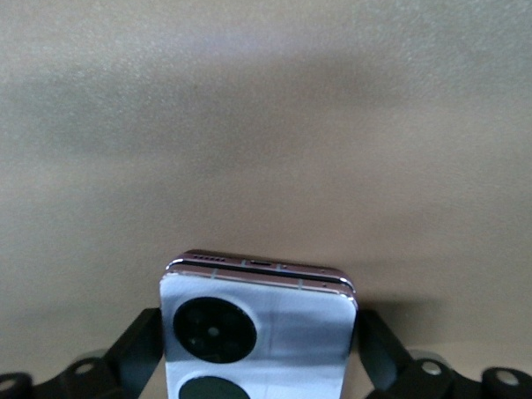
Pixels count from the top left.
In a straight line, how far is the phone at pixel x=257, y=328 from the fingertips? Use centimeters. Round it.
It's 4 centimeters.
